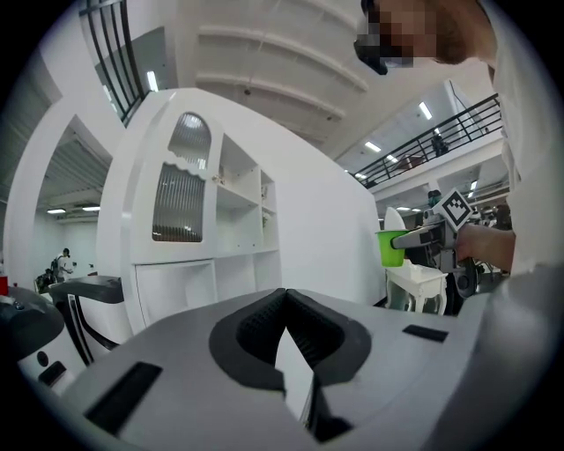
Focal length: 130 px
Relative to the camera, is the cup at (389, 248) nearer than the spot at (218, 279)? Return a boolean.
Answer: true
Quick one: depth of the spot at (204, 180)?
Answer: From the viewpoint of this photo, the spot at (204, 180) is 47.1 centimeters away.
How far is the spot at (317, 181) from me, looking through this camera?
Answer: Measured from the camera, the spot at (317, 181) is 165.7 centimeters away.
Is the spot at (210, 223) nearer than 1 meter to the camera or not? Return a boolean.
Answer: true
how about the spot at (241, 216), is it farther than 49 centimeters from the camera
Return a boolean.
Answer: true
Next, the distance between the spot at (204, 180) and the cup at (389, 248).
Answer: In the real scene, the spot at (204, 180) and the cup at (389, 248) are separated by 63.0 centimeters, point to point.
